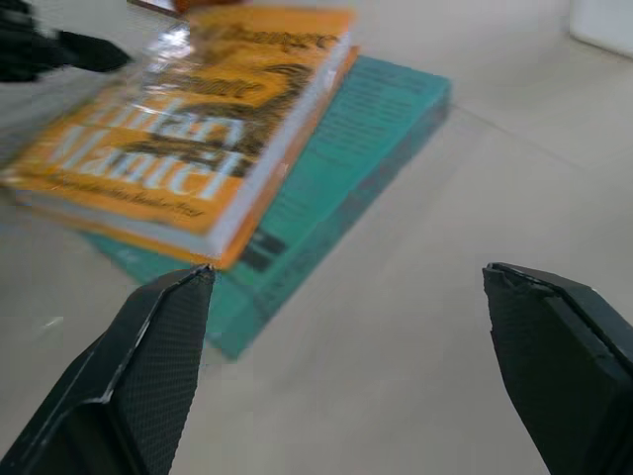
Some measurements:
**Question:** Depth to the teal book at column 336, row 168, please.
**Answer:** 22.9 cm

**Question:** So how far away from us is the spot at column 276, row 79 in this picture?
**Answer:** 24.5 cm

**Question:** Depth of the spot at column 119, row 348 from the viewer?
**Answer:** 6.1 cm

